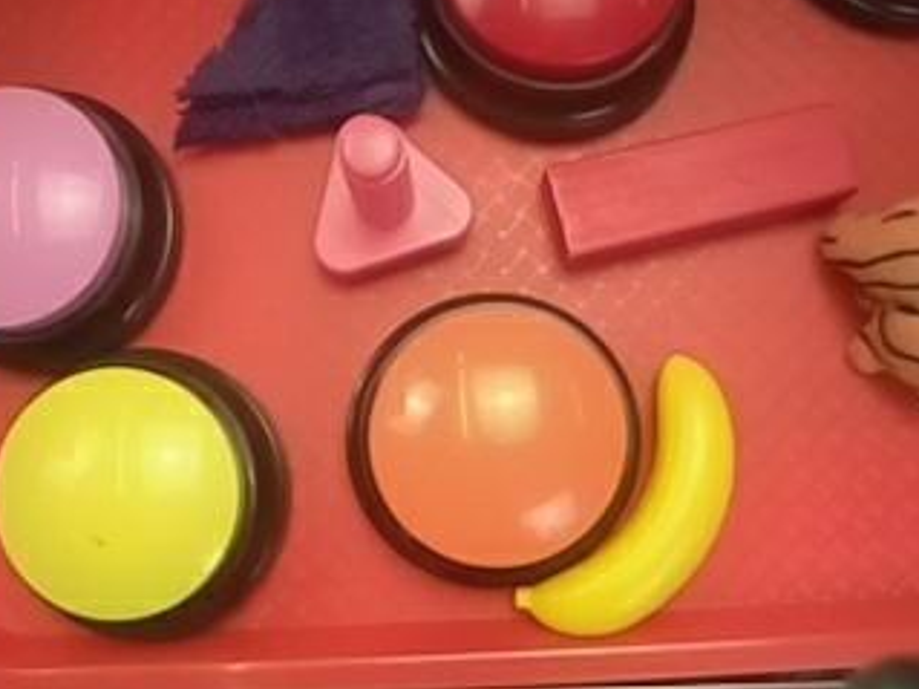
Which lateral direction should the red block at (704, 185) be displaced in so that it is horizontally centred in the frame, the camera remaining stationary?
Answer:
left
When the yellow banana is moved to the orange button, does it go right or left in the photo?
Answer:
left
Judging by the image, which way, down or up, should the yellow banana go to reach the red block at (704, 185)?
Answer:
up
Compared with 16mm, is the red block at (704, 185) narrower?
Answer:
no
